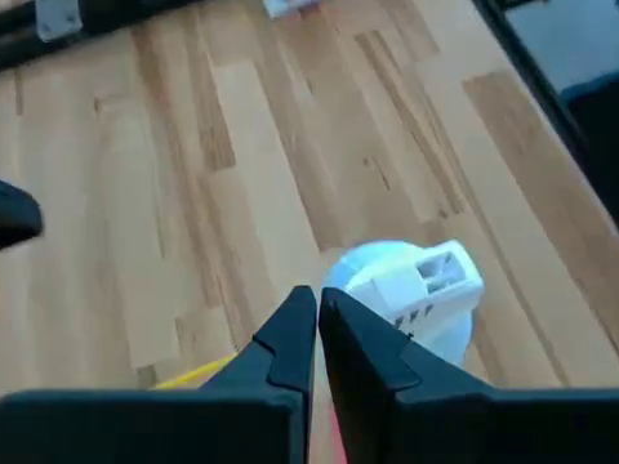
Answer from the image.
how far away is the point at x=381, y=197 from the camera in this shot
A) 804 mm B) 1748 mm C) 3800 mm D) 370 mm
D
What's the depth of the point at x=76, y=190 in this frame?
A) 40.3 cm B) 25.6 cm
A
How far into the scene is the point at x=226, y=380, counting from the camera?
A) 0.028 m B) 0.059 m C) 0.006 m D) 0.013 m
B
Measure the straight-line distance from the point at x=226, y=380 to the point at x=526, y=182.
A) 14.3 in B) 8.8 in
A
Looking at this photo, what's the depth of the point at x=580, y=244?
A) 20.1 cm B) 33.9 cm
B
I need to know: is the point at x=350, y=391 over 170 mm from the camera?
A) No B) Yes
A
